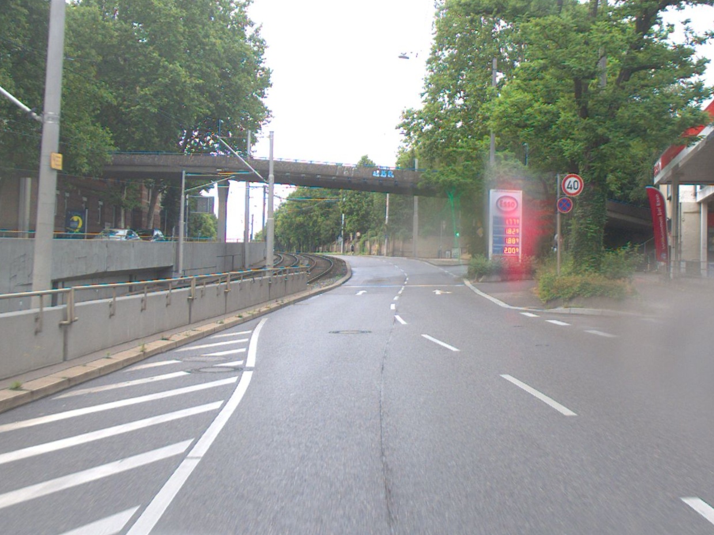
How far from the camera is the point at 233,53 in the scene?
7400 cm

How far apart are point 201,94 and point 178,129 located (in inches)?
300

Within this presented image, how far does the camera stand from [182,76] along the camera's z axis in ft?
216

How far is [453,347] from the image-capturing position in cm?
1515

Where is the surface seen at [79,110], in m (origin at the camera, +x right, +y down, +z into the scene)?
(-16.47, -8.90, 55.87)

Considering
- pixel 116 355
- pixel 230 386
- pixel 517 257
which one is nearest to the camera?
pixel 230 386

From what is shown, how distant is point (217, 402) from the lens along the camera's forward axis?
9766 millimetres

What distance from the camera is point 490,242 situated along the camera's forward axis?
5180cm

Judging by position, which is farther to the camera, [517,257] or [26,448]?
[517,257]

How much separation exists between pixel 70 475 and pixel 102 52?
2541 inches

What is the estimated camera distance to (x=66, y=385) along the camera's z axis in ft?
34.9

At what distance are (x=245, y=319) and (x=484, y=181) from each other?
32.3 meters

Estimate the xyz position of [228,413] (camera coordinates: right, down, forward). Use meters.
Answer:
(-1.26, 1.36, 9.22)

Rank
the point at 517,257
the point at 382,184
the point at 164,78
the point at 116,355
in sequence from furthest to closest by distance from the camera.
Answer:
the point at 164,78 → the point at 382,184 → the point at 517,257 → the point at 116,355

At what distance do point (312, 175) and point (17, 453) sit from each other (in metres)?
52.9

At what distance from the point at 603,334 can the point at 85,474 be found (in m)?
12.6

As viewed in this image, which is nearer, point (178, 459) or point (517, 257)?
point (178, 459)

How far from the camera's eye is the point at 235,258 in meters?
66.0

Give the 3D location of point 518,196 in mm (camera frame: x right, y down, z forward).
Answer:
(8873, -3753, 50704)

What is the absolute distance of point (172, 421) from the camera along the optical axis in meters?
8.59

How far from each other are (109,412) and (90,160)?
50586mm

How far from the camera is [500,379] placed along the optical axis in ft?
36.6

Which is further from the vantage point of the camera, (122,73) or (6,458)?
(122,73)
